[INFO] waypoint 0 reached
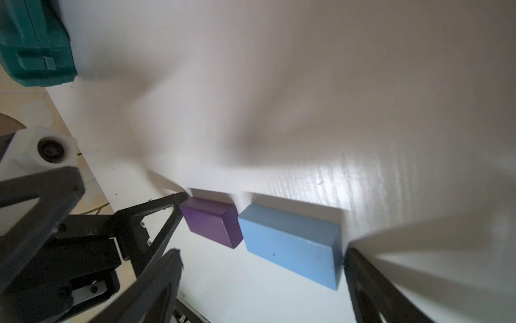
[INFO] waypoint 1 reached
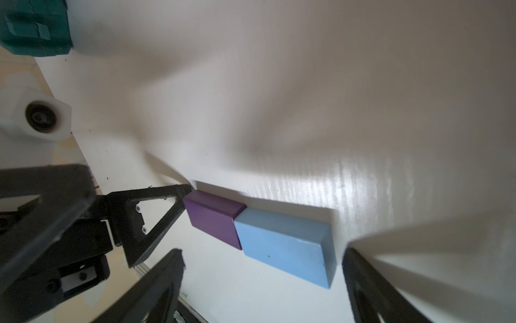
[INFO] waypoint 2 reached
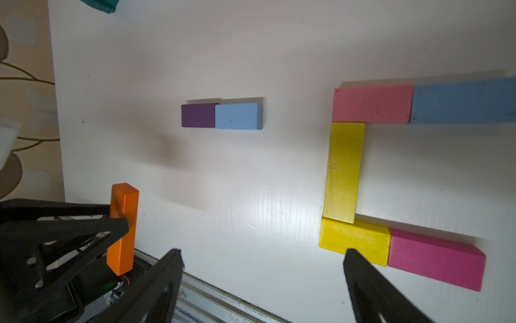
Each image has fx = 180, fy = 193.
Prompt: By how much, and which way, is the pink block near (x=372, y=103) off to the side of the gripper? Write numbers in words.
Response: ten centimetres right

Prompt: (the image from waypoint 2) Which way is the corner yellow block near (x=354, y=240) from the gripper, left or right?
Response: right

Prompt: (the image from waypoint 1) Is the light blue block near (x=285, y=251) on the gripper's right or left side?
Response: right

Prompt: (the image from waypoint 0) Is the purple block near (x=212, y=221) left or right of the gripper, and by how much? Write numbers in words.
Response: four centimetres left

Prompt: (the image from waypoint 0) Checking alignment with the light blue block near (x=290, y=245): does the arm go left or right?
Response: right

